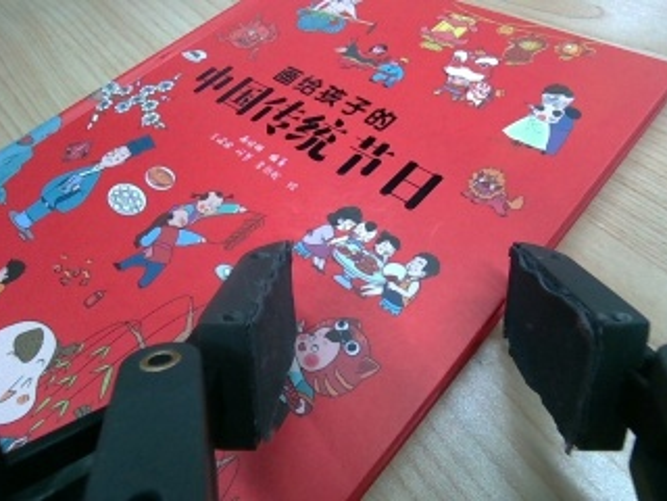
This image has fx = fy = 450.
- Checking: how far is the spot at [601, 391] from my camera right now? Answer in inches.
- ~2.5 in
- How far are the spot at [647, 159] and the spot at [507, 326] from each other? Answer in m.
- ~0.087 m
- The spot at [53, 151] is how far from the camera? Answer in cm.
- ~16.7 cm
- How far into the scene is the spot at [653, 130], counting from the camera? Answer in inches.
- ~5.4 in
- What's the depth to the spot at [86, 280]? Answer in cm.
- ~12.9 cm
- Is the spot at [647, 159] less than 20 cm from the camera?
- yes
